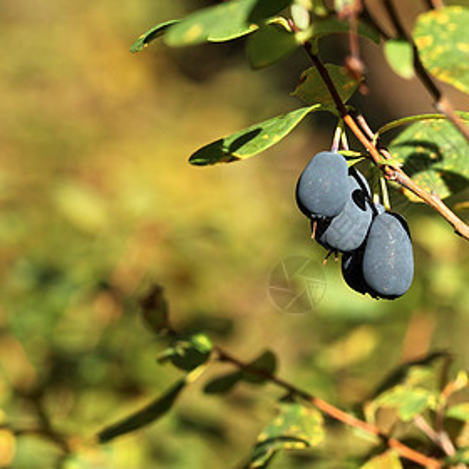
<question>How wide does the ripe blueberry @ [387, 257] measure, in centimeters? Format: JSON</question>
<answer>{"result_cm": 0.7}</answer>
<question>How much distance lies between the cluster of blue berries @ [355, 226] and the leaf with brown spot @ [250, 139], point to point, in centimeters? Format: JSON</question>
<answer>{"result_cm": 1.9}</answer>
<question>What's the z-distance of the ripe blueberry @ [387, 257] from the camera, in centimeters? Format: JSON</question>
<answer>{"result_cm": 17.5}</answer>
